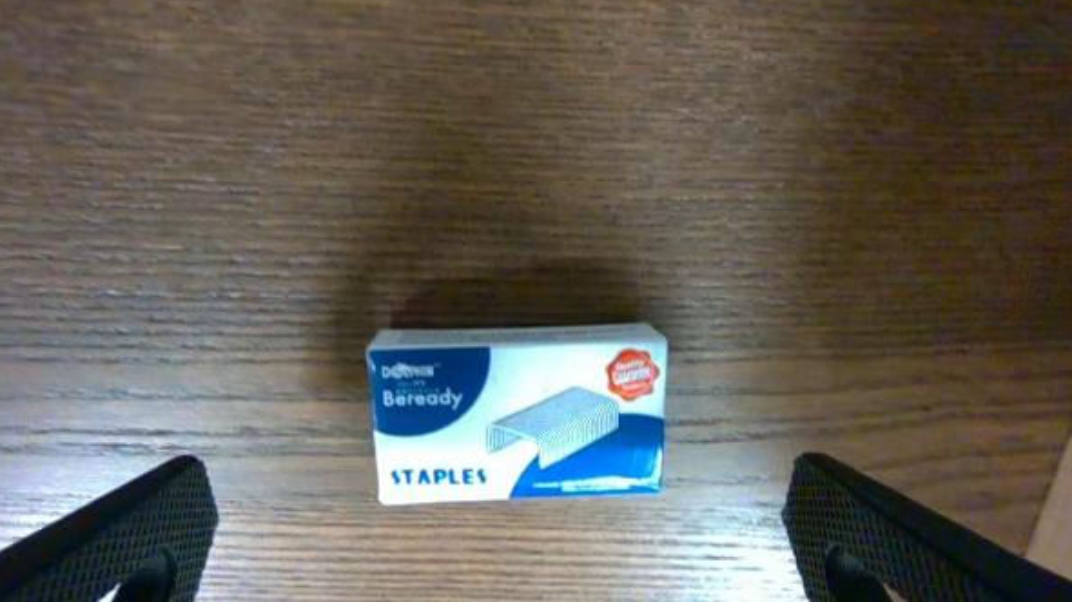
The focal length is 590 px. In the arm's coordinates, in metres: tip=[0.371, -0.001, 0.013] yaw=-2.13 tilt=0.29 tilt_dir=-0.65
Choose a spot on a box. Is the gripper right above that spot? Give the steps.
Box: at (519, 410)
Going straight down, the gripper lands at: (501, 461)
Error right in the picture ≈ 0.003 m
Error up in the picture ≈ 0.009 m
Picture right, in the arm's axes = (cos(yaw), sin(yaw)) = (cos(-2.13), sin(-2.13)) = (-0.531, -0.848)
Picture up, in the arm's axes = (-sin(yaw), cos(yaw)) = (0.848, -0.531)
Move = error right × picture right + error up × picture up = 0.003 × (-0.531, -0.848) + 0.009 × (0.848, -0.531) = (0.006, -0.007) m
Target = tip + move = (0.371, -0.001) + (0.006, -0.007) = (0.377, -0.008) m
Length of the move = √(0.006² + (-0.007)²) = 0.009 m
Lined up (within 0.02 m)? 0.009 < 0.02, so yes
